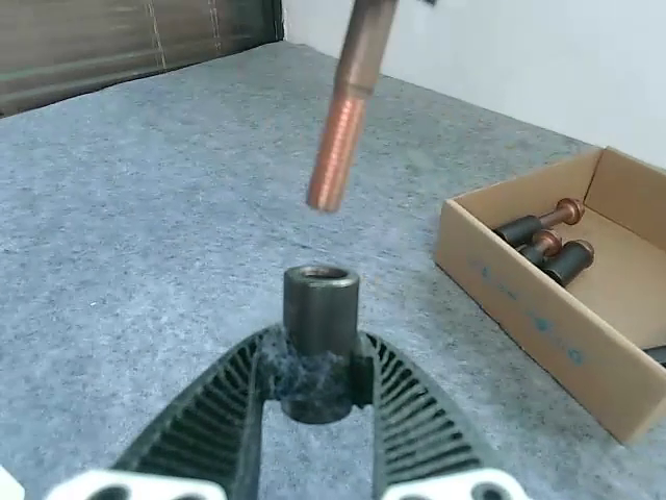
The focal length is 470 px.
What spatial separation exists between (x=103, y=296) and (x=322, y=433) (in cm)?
17.2

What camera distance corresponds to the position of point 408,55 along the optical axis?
57.6 centimetres

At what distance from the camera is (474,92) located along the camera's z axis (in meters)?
0.53

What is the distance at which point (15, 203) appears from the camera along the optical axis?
39.2 centimetres

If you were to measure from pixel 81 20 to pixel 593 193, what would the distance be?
581 millimetres

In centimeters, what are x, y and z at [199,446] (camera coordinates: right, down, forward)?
(-2.6, 3.5, 8.5)

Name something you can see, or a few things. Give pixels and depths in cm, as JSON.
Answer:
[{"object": "cardboard box", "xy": [509, 276], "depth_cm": 25.4}]

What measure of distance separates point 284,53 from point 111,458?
0.62m

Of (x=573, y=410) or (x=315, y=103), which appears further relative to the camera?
(x=315, y=103)

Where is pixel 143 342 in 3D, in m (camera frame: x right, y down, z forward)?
(-0.116, 0.053, 0.271)

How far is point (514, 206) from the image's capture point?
32.8cm

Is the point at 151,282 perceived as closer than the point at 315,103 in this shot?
Yes

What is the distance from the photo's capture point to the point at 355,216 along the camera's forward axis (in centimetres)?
36.7

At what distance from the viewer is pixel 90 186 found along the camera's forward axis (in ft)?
1.35

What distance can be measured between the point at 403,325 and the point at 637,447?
12.7 centimetres

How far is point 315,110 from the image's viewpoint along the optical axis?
534 mm

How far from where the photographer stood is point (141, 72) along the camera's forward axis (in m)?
0.62

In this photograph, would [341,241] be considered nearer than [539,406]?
No
